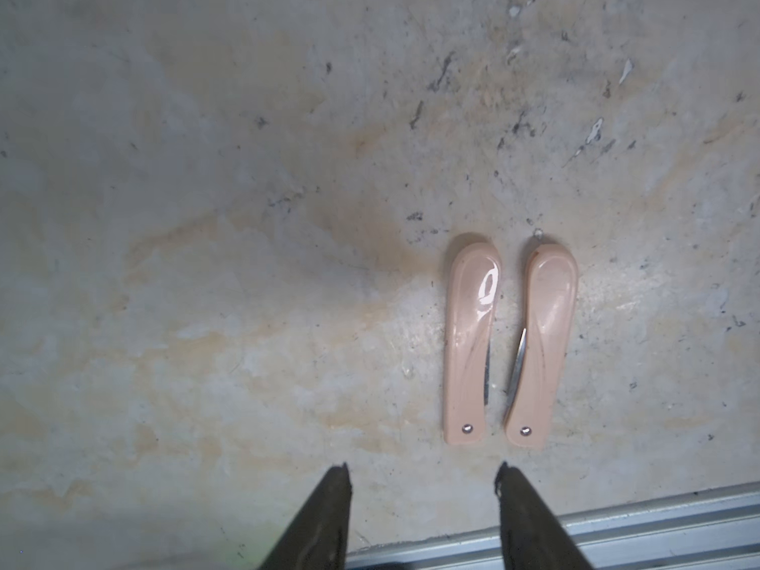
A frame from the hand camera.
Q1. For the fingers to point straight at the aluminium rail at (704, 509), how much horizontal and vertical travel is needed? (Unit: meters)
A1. right by 0.167 m, down by 0.107 m

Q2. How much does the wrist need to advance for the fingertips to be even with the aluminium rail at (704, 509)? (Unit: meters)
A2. 0.055 m

